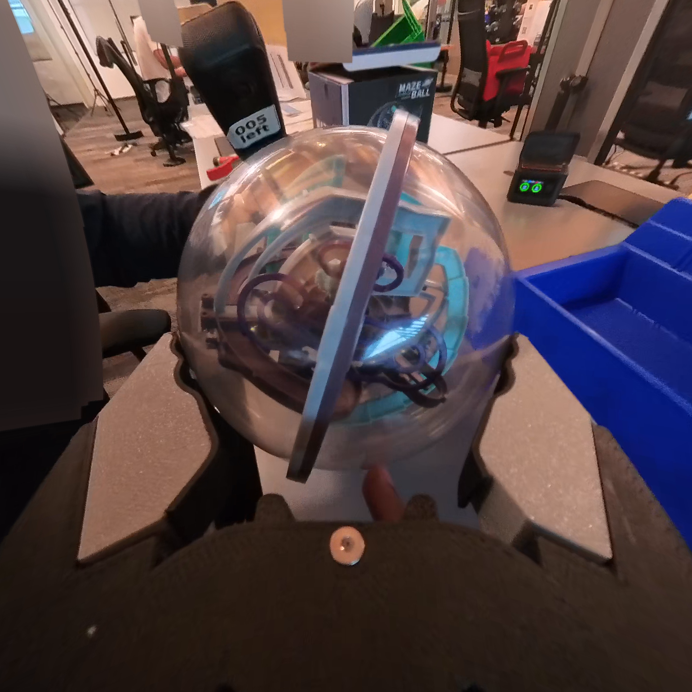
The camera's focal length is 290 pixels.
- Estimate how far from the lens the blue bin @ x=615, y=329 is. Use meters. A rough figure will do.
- 0.30 meters
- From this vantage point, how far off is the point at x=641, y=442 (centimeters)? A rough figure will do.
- 16 centimeters
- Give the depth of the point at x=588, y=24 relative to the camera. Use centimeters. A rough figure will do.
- 61 centimeters
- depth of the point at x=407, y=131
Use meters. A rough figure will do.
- 0.08 meters
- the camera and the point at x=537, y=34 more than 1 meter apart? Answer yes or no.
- Yes
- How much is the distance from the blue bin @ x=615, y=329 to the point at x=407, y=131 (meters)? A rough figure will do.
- 0.34 meters
